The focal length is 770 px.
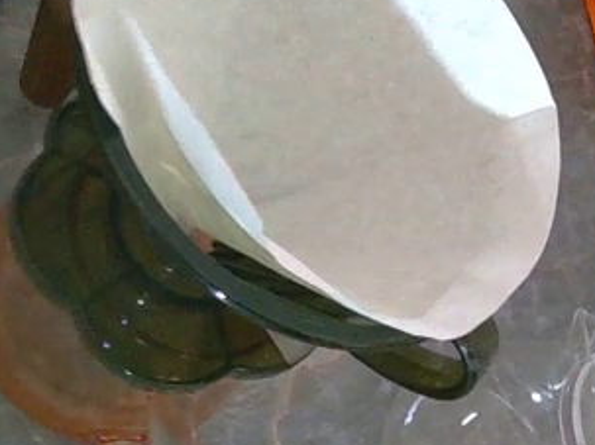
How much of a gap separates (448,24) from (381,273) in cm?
6.4

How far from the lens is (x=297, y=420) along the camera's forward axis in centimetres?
31.4

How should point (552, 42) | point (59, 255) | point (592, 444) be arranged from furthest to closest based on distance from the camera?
point (552, 42), point (592, 444), point (59, 255)

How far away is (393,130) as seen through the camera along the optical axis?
17.5cm

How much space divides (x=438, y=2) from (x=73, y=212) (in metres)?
0.104

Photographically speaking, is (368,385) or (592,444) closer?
(592,444)

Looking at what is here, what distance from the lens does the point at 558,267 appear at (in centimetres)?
42.3

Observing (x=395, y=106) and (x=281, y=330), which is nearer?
(x=281, y=330)

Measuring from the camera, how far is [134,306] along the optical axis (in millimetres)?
201

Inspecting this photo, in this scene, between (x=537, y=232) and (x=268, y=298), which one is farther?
(x=537, y=232)

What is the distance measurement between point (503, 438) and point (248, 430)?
13.4cm

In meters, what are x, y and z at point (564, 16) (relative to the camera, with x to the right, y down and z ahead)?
(0.180, -0.139, 0.514)

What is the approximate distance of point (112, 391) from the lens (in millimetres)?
253

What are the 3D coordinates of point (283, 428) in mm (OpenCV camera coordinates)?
(-5, 84, 310)

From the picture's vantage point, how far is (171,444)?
0.214 metres

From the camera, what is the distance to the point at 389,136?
17.4 cm

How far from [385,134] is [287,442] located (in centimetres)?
17.4

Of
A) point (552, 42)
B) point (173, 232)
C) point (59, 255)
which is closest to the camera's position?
point (173, 232)

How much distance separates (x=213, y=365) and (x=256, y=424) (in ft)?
0.357

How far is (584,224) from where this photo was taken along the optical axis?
1.468ft

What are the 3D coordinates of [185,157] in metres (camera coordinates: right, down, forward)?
(-0.017, -0.010, 0.125)

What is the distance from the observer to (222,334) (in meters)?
0.210

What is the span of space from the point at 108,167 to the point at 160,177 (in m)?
0.010
